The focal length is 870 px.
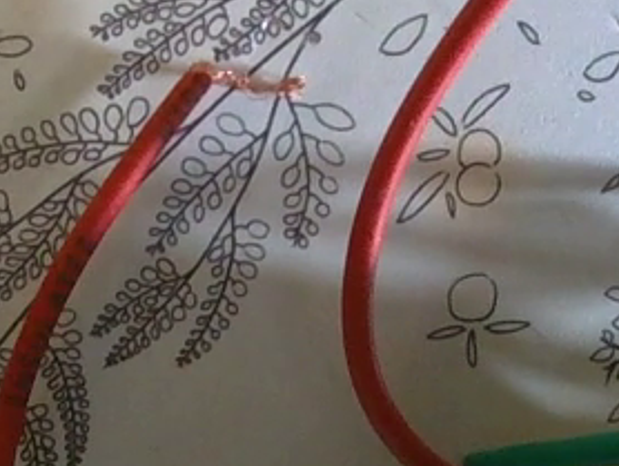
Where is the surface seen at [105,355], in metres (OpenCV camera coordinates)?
(-0.023, 0.013, 0.097)

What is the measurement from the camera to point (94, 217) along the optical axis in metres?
0.095

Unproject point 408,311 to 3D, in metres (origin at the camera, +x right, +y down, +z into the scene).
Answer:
(0.011, 0.008, 0.101)

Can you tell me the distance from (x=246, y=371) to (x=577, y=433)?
3.8cm

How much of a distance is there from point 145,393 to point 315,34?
0.044m

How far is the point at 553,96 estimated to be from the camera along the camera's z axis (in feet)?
0.332

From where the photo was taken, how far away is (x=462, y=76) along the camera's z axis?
100mm

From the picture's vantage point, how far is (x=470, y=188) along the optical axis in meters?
0.101

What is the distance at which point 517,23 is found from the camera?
0.100 meters

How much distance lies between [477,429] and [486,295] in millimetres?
15

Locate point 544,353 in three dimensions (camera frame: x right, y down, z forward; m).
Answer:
(0.026, 0.013, 0.103)

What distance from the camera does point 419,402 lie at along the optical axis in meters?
0.101

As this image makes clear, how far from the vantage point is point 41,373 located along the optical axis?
0.315ft

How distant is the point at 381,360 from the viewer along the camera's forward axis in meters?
0.101

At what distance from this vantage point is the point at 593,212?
0.103m

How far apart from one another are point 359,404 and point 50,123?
47 millimetres

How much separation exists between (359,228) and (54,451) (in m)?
0.042
